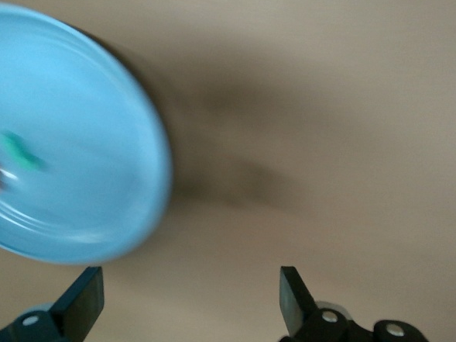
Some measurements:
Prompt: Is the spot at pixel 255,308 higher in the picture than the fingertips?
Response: No.

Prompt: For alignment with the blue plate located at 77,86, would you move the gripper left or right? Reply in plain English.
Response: Left.

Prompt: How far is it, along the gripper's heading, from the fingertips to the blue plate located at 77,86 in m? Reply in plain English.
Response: 0.059 meters forward.

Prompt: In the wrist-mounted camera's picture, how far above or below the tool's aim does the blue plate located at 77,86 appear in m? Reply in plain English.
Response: Jog 0.109 meters up.

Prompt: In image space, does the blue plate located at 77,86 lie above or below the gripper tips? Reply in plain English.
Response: In the shot, the blue plate located at 77,86 is above the gripper tips.

